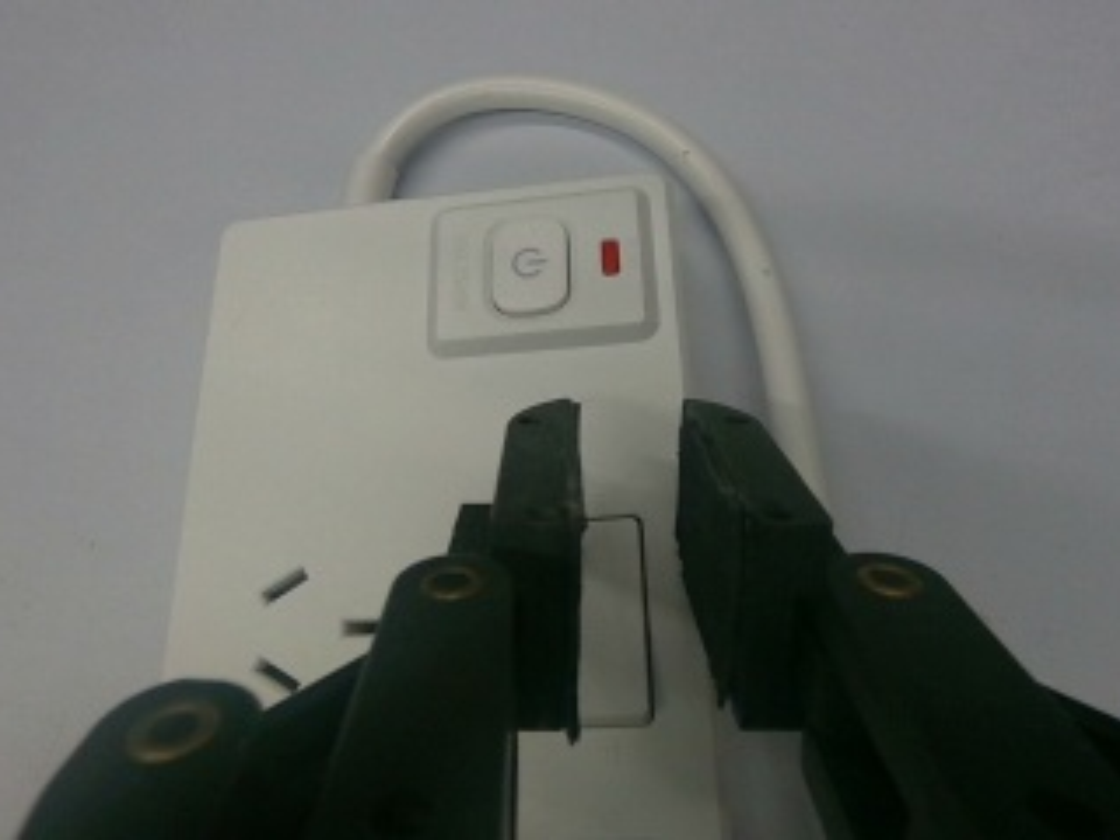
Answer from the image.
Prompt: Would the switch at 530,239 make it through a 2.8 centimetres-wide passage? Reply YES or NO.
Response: YES

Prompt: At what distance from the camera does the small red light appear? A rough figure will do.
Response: ~13 centimetres

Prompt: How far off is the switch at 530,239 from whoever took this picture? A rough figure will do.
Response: ~13 centimetres

